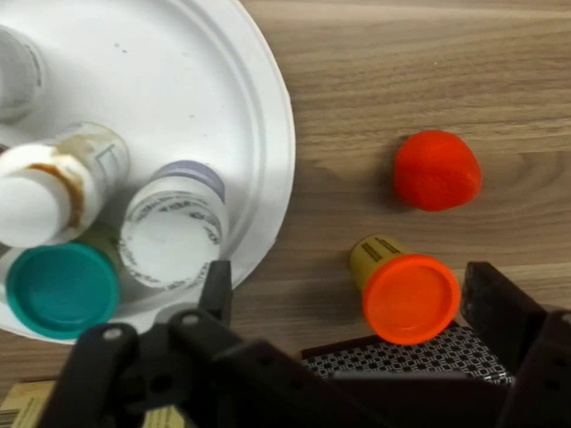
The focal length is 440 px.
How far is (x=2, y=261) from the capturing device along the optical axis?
0.240m

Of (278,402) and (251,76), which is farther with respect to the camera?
(251,76)

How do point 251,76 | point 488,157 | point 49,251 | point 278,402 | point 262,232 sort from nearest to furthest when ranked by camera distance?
point 278,402 < point 49,251 < point 251,76 < point 262,232 < point 488,157

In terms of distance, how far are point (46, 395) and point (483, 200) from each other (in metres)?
0.296

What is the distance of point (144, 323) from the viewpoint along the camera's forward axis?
250mm

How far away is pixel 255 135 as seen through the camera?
234mm

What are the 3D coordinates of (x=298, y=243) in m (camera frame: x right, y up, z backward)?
(0.008, -0.018, -0.272)

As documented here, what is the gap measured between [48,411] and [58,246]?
0.127 metres

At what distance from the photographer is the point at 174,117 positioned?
236 millimetres

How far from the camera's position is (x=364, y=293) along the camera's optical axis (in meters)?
0.231

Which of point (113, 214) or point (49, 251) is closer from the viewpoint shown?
point (49, 251)

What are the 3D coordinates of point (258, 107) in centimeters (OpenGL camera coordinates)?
(-1.4, 5.5, -22.5)

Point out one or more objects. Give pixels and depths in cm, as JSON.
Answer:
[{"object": "orange-lidded tub", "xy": [408, 296], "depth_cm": 23.4}, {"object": "teal-lidded tub", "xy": [63, 290], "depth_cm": 20.3}, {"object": "red-orange ball", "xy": [437, 170], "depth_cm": 22.6}, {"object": "plate", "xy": [169, 77], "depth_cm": 22.9}]

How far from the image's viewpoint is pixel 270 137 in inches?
9.04

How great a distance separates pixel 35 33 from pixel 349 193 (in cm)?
18.9

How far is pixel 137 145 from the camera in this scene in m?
0.238

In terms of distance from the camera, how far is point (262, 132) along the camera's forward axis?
23.0 cm

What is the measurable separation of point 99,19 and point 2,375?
225 mm
